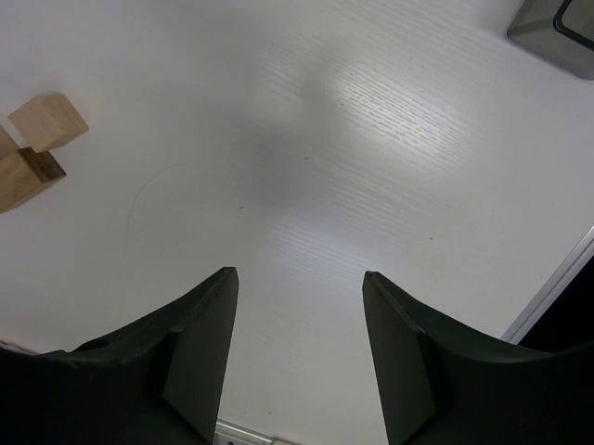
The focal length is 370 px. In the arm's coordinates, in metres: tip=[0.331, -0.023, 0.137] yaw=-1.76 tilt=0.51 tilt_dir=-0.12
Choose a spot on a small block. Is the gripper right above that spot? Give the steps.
Small block: pixel (9, 146)
Going straight down, the gripper lands at: (305, 187)
Error right in the image ≈ -0.233 m
Error up in the image ≈ 0.034 m
Image right, in the arm's axes = (cos(yaw), sin(yaw)) = (cos(-1.76), sin(-1.76)) = (-0.188, -0.982)
Image up, in the arm's axes = (-sin(yaw), cos(yaw)) = (0.982, -0.188)
Move = error right × image right + error up × image up = -0.233 × (-0.188, -0.982) + 0.034 × (0.982, -0.188) = (0.077, 0.222) m
New position = tip + move = (0.331, -0.023) + (0.077, 0.222) = (0.408, 0.199) m
Length of the move = √(0.077² + 0.222²) = 0.235 m
Lined up (within 0.02 m)? 0.235 ≥ 0.02, so no
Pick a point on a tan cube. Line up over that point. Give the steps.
Tan cube: pixel (48, 120)
Going straight down, the gripper lands at: (305, 187)
Error right in the image ≈ -0.180 m
Error up in the image ≈ 0.054 m
Image right, in the arm's axes = (cos(yaw), sin(yaw)) = (cos(-1.76), sin(-1.76)) = (-0.188, -0.982)
Image up, in the arm's axes = (-sin(yaw), cos(yaw)) = (0.982, -0.188)
Move = error right × image right + error up × image up = -0.180 × (-0.188, -0.982) + 0.054 × (0.982, -0.188) = (0.087, 0.167) m
New position = tip + move = (0.331, -0.023) + (0.087, 0.167) = (0.418, 0.144) m
Length of the move = √(0.087² + 0.167²) = 0.188 m
Lined up to begin with (within 0.02 m)? 0.188 ≥ 0.02, so no
